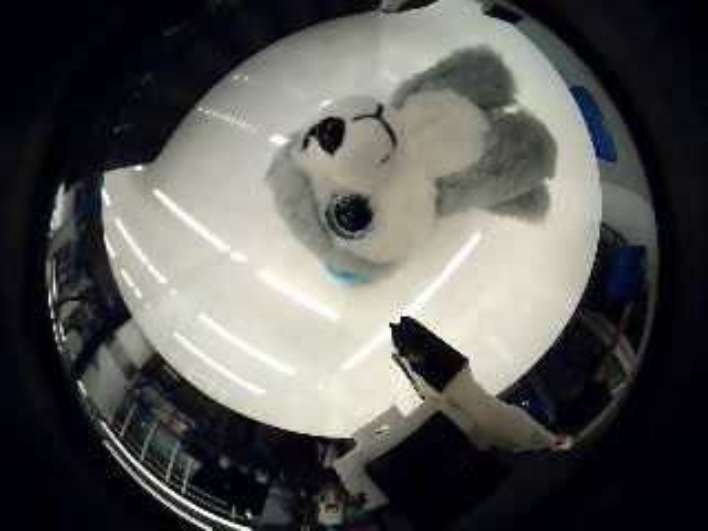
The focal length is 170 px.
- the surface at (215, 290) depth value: 13 centimeters.
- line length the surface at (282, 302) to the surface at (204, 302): 9 centimeters.
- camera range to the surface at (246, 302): 13 centimeters.
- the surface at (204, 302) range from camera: 14 centimeters.
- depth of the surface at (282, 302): 13 centimeters.
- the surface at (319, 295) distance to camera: 13 centimeters.
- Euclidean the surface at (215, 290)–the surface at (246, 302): 4 centimeters.
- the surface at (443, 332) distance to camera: 14 centimeters.
